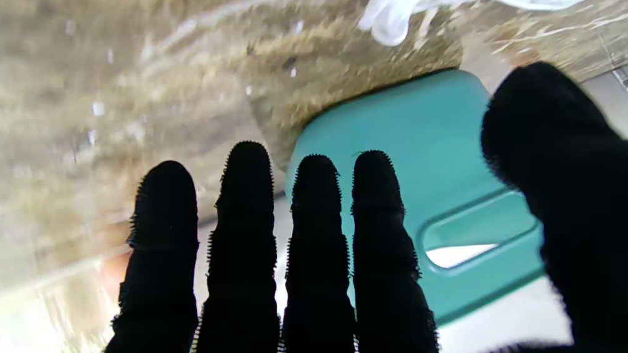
- Please report the distance between the lens and the spot at pixel (444, 42). No need to be exact.
- 21 cm.
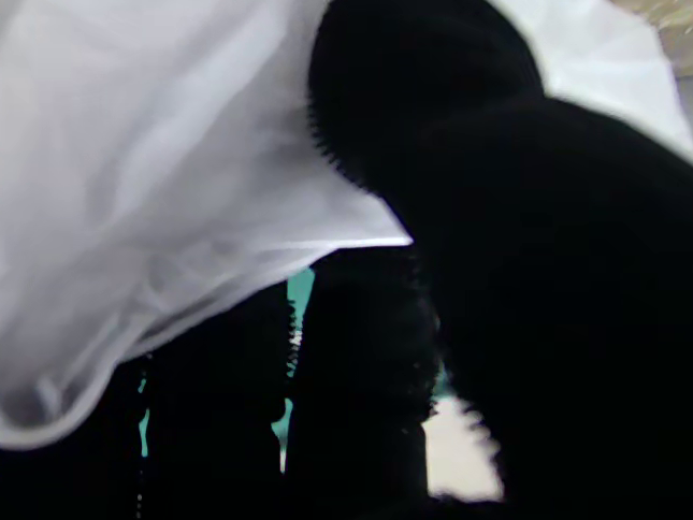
- Please report the distance between the lens and the spot at pixel (588, 157). No need to be exact.
- 6 cm.
